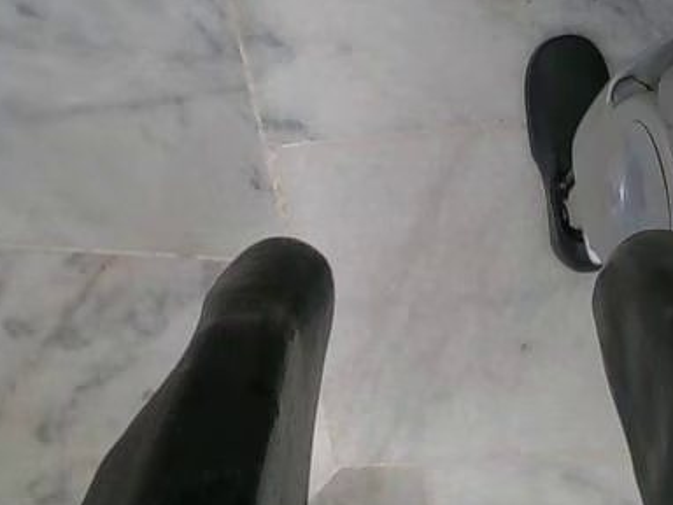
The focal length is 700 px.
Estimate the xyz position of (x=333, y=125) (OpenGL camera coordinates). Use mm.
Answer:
(-1, 108, -604)

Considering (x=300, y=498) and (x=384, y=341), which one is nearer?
(x=300, y=498)

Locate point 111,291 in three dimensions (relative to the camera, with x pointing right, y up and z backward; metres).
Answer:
(-0.209, -0.037, -0.684)

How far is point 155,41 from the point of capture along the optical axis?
614mm

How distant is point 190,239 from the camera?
65.5 cm

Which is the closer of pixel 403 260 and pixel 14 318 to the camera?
pixel 403 260

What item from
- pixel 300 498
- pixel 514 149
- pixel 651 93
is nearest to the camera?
pixel 300 498

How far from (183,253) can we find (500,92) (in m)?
0.318

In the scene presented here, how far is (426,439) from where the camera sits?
2.147ft

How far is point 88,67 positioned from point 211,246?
18.7 cm

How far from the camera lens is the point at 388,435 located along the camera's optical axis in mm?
661

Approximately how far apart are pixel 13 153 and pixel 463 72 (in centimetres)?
41.3

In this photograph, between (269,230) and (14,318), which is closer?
(269,230)

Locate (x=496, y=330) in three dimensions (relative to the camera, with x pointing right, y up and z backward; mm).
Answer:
(146, -71, -624)

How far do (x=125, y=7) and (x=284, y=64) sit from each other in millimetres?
144

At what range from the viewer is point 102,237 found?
2.205 ft

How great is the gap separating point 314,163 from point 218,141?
87 millimetres

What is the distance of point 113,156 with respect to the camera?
0.650m

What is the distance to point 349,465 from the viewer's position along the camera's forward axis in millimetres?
678

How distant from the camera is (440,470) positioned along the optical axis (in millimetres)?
660

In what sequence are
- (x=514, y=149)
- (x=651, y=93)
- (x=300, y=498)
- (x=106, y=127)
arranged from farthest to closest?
(x=106, y=127) → (x=514, y=149) → (x=651, y=93) → (x=300, y=498)

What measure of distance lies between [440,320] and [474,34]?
25.0cm

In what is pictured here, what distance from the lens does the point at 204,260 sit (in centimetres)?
65.7
